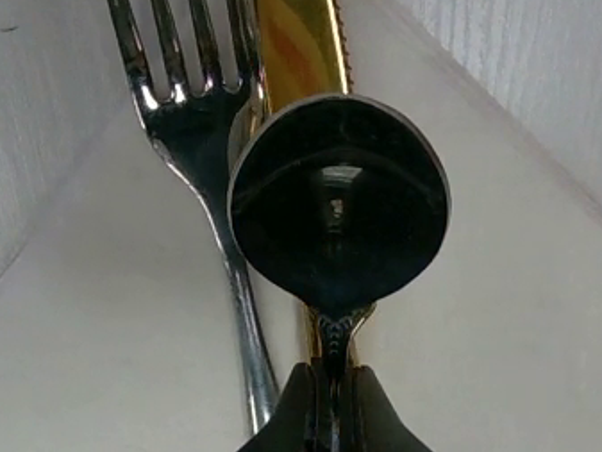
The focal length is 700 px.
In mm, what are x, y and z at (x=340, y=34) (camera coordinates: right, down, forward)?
(8, -39, 149)

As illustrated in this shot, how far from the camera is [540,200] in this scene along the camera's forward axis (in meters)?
0.174

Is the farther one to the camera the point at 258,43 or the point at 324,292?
the point at 258,43

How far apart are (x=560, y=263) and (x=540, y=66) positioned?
53 millimetres

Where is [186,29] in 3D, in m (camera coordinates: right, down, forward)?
(-0.023, -0.039, 0.147)

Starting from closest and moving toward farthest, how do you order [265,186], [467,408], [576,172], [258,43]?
[265,186], [258,43], [576,172], [467,408]

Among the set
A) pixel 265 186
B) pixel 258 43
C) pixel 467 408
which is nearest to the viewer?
pixel 265 186

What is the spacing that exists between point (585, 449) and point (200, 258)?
0.139 meters

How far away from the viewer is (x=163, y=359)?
177mm

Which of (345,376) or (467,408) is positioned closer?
(345,376)

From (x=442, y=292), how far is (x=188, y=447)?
0.081m

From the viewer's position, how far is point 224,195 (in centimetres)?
16.1

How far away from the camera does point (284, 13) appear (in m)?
0.145

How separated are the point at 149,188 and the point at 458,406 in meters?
0.107

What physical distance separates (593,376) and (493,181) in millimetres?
75

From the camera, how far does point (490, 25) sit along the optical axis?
0.155 metres

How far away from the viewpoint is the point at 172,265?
0.168 meters

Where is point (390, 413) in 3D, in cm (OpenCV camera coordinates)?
(1.5, 3.0, 11.1)

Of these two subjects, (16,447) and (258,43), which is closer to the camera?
(258,43)

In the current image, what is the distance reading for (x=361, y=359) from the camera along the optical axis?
0.186 metres

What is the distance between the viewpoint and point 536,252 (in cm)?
18.0

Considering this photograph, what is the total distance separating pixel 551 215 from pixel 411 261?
0.229 feet

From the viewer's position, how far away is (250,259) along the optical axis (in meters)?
0.123
